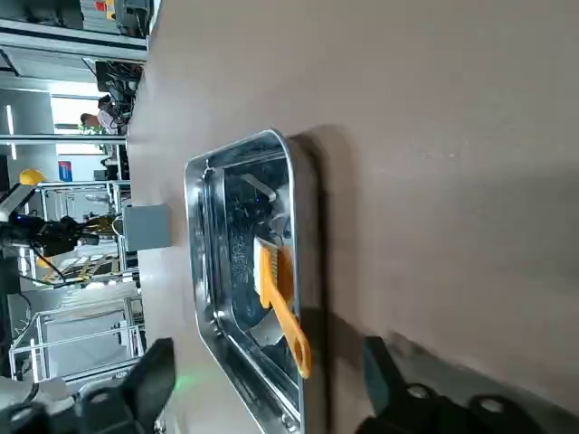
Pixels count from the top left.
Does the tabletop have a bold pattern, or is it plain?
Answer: plain, with soft shadows
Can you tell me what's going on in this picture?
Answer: A shiny metal tray with an orange brush in it sits on a plain tabletop, with dark gripper fingers at the edge and a workspace full of metal frames and equipment behind.
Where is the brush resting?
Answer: inside the metal tray
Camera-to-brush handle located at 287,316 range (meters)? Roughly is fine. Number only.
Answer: 0.19
